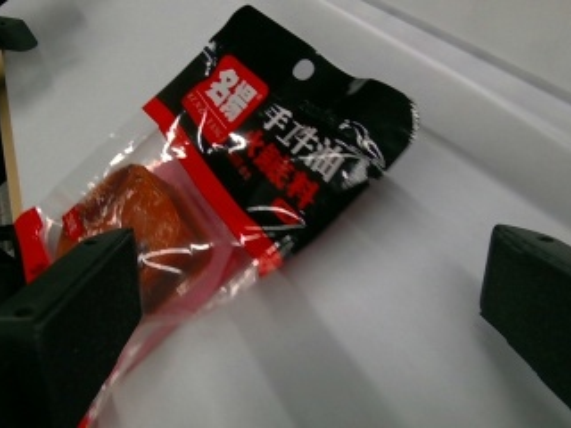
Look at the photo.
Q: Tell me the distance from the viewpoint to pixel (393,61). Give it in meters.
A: 0.160 m
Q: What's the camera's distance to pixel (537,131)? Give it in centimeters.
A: 12.4 cm
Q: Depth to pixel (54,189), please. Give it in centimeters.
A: 20.7 cm
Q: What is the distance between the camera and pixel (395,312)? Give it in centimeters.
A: 11.4 cm
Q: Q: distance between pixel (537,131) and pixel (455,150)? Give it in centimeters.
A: 2.4 cm
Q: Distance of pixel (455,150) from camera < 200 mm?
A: yes
